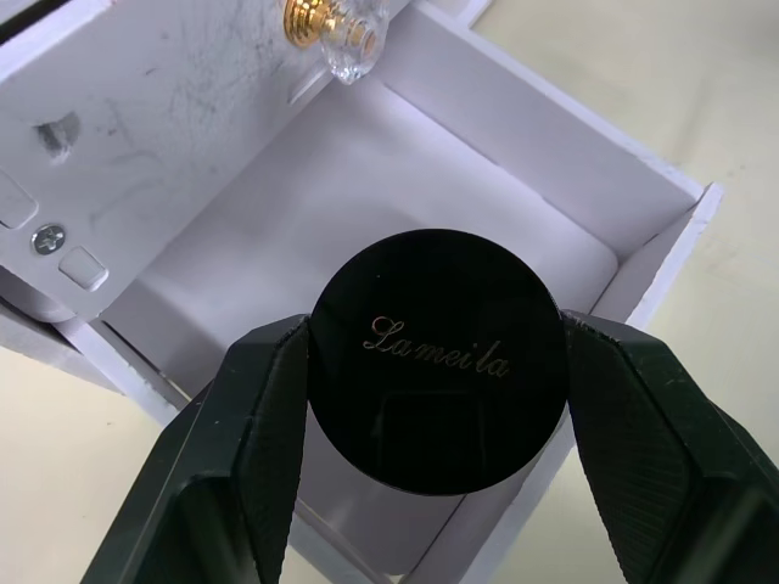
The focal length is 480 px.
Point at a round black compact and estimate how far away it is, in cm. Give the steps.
Pixel: (440, 361)
Endpoints: (438, 230), (438, 494)
Size in pixels = 494 − 230 = 264 px
Physical size ≈ 4.9 cm
Distance = focal length × physical size / size in pixels = 480 × 4.9 / 264 = 8.9 cm
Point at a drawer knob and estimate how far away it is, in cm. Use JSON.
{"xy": [349, 27], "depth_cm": 11.0}
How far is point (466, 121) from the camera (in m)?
0.172
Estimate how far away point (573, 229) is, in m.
0.172
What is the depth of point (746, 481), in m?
0.054
